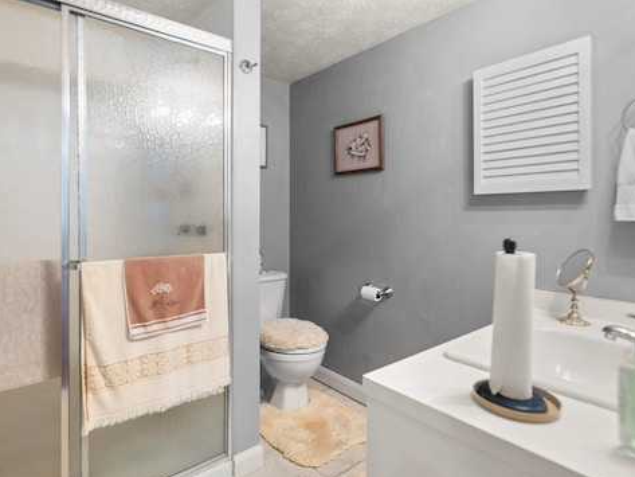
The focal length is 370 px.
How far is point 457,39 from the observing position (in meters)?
1.87

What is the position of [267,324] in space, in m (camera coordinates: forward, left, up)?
(2.32, 0.31, -0.53)

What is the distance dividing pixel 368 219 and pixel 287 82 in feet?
4.37

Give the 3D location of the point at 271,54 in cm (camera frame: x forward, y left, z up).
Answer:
(235, 30, 119)

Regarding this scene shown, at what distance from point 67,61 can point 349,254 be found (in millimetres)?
1796

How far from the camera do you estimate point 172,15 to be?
1.87m

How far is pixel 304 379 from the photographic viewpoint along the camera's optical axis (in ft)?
7.15

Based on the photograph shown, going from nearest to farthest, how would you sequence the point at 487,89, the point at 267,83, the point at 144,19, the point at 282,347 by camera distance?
the point at 144,19 → the point at 487,89 → the point at 282,347 → the point at 267,83

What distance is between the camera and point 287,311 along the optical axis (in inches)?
116

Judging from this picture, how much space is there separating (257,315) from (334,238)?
3.17ft

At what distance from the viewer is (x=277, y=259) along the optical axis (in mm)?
2887

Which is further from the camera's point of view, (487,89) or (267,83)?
(267,83)

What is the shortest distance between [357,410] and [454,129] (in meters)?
1.68

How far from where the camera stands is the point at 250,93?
5.54 feet

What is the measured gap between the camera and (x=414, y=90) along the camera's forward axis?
2.06 metres

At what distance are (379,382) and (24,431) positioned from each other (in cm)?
119

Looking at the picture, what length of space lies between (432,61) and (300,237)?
1.48 metres

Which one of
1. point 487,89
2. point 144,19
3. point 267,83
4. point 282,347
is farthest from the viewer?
point 267,83

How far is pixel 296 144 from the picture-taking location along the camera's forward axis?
2866 millimetres

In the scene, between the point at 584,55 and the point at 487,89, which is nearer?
the point at 584,55

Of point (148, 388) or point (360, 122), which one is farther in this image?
point (360, 122)

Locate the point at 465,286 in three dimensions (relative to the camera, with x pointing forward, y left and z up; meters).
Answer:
(1.90, -0.72, -0.23)

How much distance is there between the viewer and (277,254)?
289 centimetres
